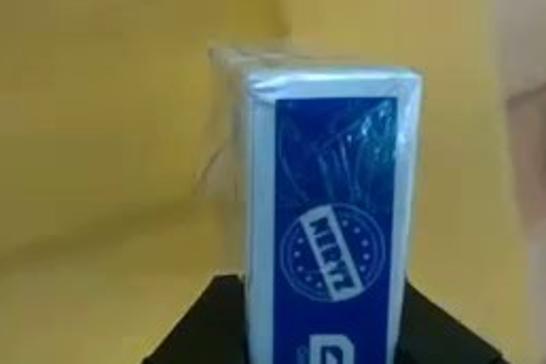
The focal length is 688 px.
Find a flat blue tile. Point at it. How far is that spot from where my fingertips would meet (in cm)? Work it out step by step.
Where the fingertips would meet: at (294, 302), depth ≈ 11.0 cm
Flat blue tile: at (331, 198), depth ≈ 6.9 cm
Forward = object depth - fingertip depth = 6.9 - 11.0 = -4.1 cm
Right of the fingertips ≈ 0.0 cm
Down from the fingertips ≈ -1.7 cm
Distance = √(forward² + right² + down²) = √((-4.1)² + 0.0² + (-1.7)²) = 4.4 cm
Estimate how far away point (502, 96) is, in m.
0.229
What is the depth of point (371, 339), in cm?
7.2
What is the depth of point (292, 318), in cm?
7.2
